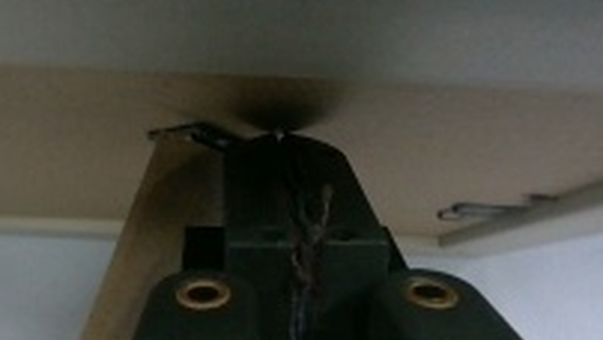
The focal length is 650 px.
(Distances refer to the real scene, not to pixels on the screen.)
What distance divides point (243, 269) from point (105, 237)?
0.169 meters

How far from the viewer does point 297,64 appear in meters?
0.067

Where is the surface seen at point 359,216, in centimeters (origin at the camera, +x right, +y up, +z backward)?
(0.7, -0.6, -8.8)

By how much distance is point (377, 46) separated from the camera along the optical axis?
0.065m

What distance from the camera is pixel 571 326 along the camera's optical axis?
9.46 inches

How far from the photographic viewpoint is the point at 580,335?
0.783 ft

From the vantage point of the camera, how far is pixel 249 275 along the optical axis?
81 mm

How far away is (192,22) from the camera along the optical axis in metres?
0.059

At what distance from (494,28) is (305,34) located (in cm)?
1.7

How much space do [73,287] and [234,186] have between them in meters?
0.153

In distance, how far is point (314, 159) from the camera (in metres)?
0.103

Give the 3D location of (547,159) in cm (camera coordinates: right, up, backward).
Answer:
(5.5, 0.2, -15.4)

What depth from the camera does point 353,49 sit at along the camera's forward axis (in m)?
0.065

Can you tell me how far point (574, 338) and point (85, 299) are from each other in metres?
0.171

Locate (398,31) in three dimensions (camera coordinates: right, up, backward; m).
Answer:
(0.009, 0.013, -0.062)

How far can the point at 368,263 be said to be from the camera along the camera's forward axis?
82 mm
